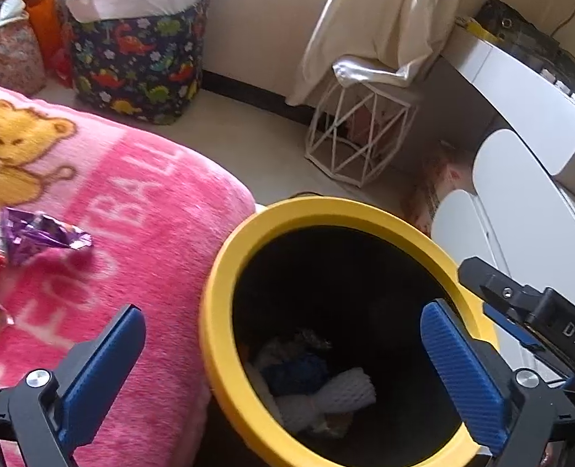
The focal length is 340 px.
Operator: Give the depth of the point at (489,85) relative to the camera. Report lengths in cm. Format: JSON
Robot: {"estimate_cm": 73.9}
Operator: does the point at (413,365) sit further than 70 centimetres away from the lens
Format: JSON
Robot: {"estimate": false}
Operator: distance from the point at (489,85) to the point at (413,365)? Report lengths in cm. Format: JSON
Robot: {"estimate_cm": 78.9}
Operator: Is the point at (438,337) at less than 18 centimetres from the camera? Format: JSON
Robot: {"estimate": true}
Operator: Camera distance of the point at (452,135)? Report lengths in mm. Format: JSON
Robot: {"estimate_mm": 1321}
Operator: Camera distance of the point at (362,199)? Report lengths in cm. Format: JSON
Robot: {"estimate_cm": 129.1}
